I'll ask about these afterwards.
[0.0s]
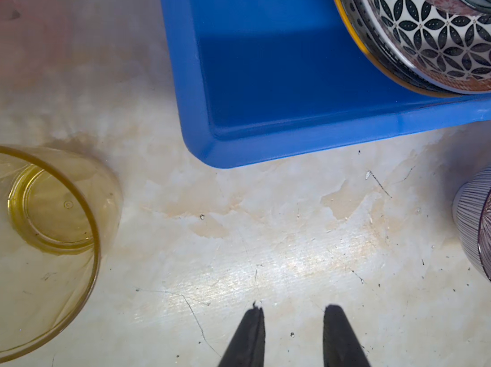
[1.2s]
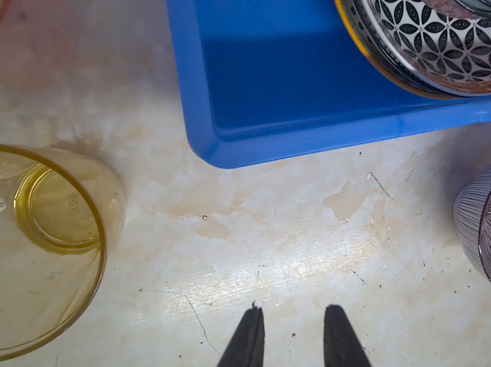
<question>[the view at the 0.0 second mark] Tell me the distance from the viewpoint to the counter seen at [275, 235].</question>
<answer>25.0 cm.</answer>
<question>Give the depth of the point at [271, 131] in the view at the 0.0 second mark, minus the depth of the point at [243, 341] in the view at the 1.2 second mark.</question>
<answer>6.1 cm.</answer>
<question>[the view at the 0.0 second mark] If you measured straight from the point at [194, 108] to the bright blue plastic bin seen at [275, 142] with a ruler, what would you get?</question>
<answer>3.8 cm.</answer>
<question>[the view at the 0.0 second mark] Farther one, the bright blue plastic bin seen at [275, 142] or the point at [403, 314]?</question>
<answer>The point at [403, 314].</answer>
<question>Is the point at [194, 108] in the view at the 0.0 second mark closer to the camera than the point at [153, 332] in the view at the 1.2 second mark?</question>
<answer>Yes.</answer>
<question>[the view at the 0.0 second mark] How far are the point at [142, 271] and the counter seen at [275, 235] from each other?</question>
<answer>10.1 cm.</answer>
